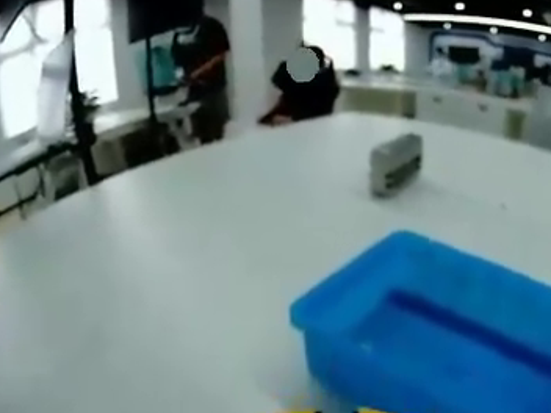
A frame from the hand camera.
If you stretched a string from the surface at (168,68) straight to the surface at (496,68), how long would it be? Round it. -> approximately 474 cm
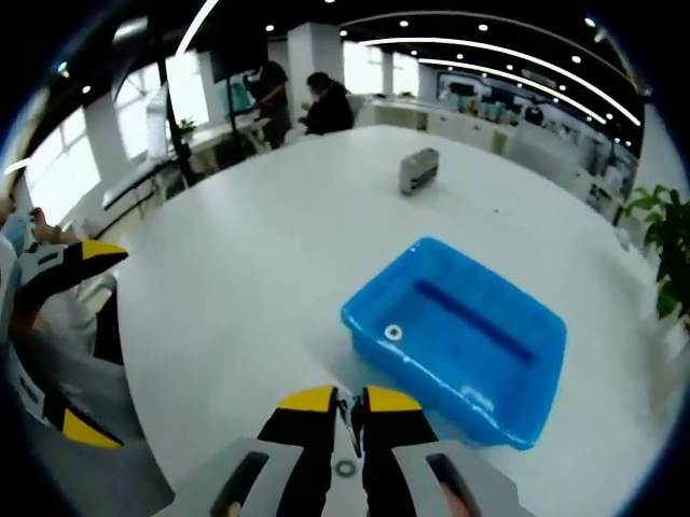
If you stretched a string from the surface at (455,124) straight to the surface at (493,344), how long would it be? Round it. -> approximately 244 cm
